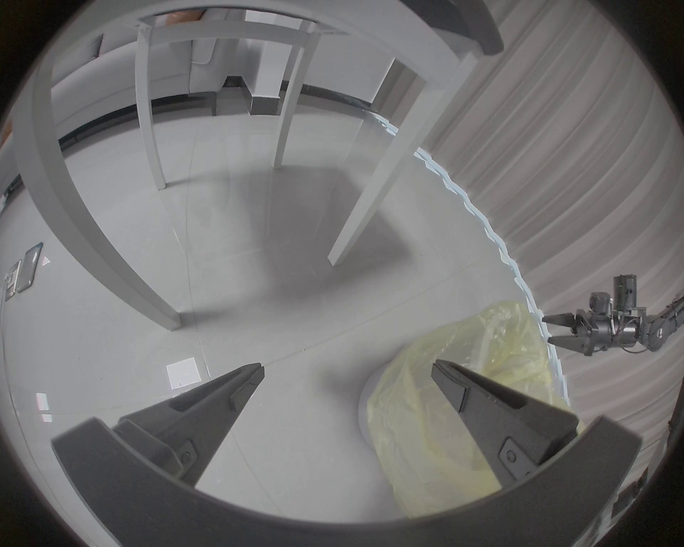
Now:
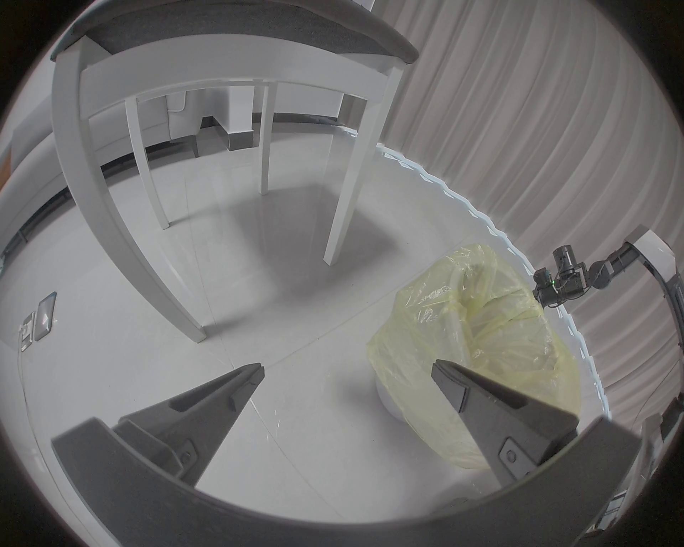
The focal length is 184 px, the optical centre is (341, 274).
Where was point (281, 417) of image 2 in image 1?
[251, 429]
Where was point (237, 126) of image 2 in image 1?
[263, 90]
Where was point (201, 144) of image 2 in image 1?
[221, 102]
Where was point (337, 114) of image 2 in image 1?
[371, 100]
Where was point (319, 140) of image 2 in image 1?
[347, 122]
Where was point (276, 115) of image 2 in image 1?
[305, 87]
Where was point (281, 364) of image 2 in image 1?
hidden
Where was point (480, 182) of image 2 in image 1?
[505, 204]
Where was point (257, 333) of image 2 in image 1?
[238, 331]
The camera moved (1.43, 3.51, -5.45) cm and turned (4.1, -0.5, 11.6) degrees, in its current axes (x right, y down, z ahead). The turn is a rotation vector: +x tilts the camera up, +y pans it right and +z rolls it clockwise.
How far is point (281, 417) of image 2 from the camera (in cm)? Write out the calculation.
Match in image 1: (251, 429)
Lens distortion: too large to triangulate
Depth by eye ≈ 24.3 cm
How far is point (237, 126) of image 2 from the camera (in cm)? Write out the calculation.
Match in image 1: (263, 90)
Lens distortion: too large to triangulate
Depth by eye ≈ 70.2 cm
